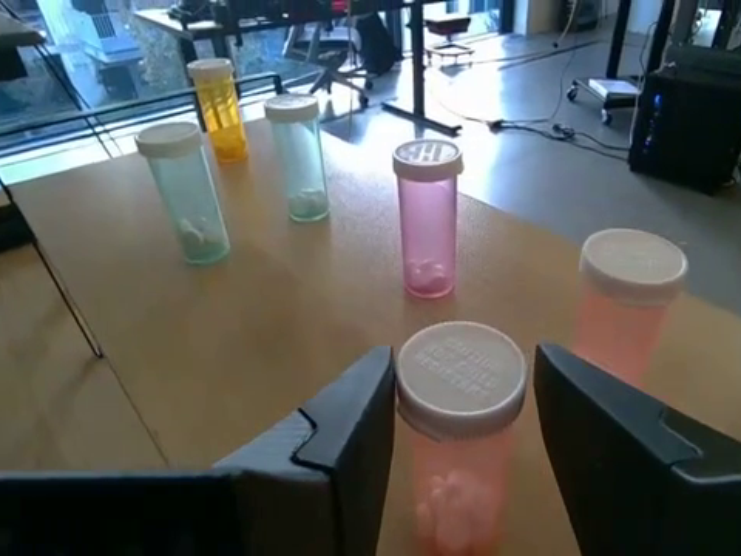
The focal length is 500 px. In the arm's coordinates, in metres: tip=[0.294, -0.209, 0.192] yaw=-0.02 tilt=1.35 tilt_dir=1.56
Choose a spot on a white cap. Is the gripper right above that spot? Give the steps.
White cap: at (462, 362)
Where the gripper would land: (474, 363)
Error right in the picture: about -0.004 m
Error up in the picture: about -0.011 m
Picture right, in the arm's axes = (cos(yaw), sin(yaw)) = (cos(-0.02), sin(-0.02)) = (1.000, -0.020)
Picture up, in the arm's axes = (-sin(yaw), cos(yaw)) = (0.020, 1.000)
Move = error right * picture right + error up * picture up = -0.004 * (1.000, -0.020) + (-0.011) * (0.020, 1.000) = (-0.004, -0.011) m
Goal = tip + move = (0.294, -0.209) + (-0.004, -0.011) = (0.290, -0.220) m
Length of the move = sqrt((-0.004)^2 + (-0.011)^2) = 0.012 m
Lined up (within 0.02 m)? 0.012 < 0.02, so yes
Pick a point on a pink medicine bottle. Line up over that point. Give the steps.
Pink medicine bottle: at (633, 263)
Where the gripper would land: (474, 363)
Error right in the picture: about 0.041 m
Error up in the picture: about 0.024 m
Picture right, in the arm's axes = (cos(yaw), sin(yaw)) = (cos(-0.02), sin(-0.02)) = (1.000, -0.020)
Picture up, in the arm's axes = (-sin(yaw), cos(yaw)) = (0.020, 1.000)
Move = error right * picture right + error up * picture up = 0.041 * (1.000, -0.020) + 0.024 * (0.020, 1.000) = (0.041, 0.023) m
Goal = tip + move = (0.294, -0.209) + (0.041, 0.023) = (0.335, -0.186) m
Length of the move = sqrt(0.041^2 + 0.023^2) = 0.047 m
Lined up before moving (within 0.02 m)? 0.047 >= 0.02, so no
